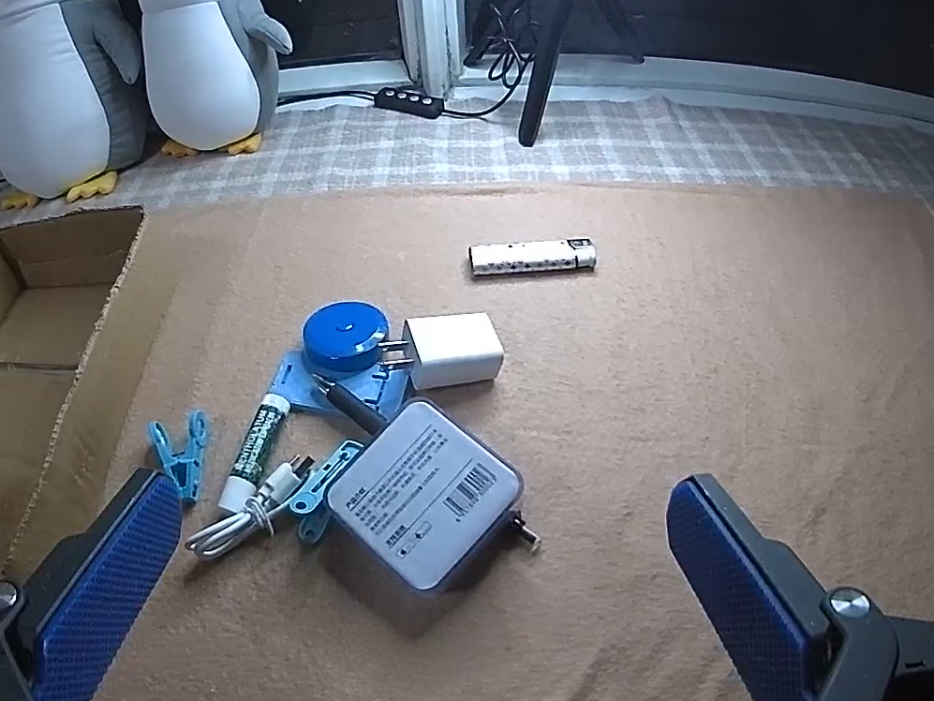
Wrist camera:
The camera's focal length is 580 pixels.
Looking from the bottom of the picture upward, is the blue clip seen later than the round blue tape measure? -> no
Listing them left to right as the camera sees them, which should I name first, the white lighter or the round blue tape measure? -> the round blue tape measure
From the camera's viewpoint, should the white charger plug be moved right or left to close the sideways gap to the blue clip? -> left
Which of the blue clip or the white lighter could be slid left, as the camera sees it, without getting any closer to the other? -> the blue clip
